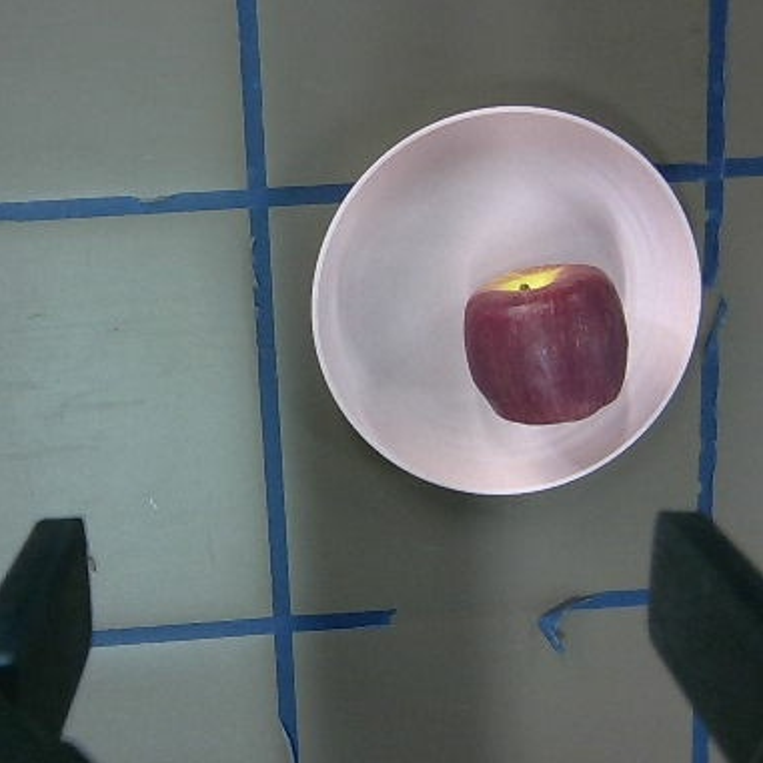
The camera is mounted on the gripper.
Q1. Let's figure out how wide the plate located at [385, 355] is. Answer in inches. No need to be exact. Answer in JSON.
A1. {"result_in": 8}

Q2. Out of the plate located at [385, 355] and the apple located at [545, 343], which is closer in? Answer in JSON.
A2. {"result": "apple"}

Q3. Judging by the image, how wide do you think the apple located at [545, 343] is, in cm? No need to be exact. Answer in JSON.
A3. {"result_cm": 7}

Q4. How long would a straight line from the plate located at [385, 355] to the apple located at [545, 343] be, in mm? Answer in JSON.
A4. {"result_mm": 97}

